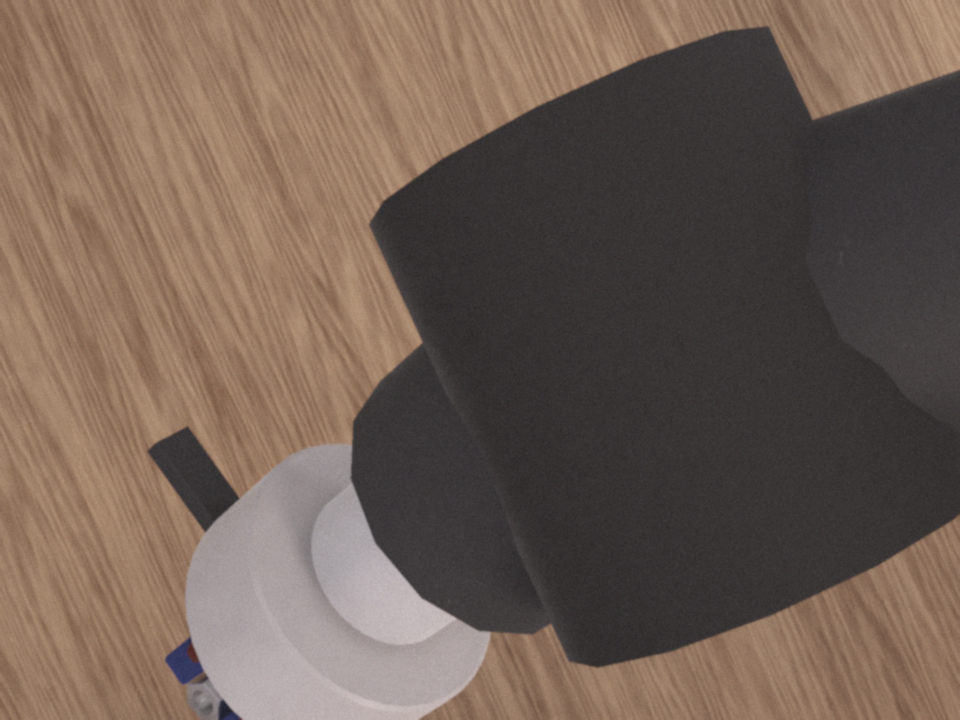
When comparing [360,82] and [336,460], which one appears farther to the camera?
[360,82]

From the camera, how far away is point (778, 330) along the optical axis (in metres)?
0.270

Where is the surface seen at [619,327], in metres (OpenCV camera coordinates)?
(0.025, -0.006, 0.270)

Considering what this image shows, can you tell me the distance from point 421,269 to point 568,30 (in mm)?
533

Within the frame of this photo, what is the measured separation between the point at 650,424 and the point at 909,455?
0.162 ft

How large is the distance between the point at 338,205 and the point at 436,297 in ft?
1.678

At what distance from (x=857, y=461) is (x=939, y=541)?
55.1cm

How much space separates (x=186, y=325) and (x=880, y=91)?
0.392 metres

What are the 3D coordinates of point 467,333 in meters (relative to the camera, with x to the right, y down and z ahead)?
(-0.002, -0.005, 0.289)

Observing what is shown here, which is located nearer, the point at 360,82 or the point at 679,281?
the point at 679,281

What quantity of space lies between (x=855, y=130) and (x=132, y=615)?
0.586 m

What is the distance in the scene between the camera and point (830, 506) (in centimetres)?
26.8

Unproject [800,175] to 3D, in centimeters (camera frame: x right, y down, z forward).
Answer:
(6.1, -3.5, 28.3)

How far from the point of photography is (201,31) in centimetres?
79.8

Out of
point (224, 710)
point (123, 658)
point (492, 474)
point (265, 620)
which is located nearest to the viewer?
point (492, 474)

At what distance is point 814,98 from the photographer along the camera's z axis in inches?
31.41

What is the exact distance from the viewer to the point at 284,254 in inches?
31.24

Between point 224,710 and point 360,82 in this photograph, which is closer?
point 224,710

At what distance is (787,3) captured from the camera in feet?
2.624

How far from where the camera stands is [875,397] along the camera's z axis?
27.6 centimetres

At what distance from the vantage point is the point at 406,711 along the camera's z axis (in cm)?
37.0

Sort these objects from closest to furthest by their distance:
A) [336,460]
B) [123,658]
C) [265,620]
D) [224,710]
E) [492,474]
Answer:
[492,474]
[265,620]
[336,460]
[224,710]
[123,658]

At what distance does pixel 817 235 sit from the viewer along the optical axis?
10.94 inches
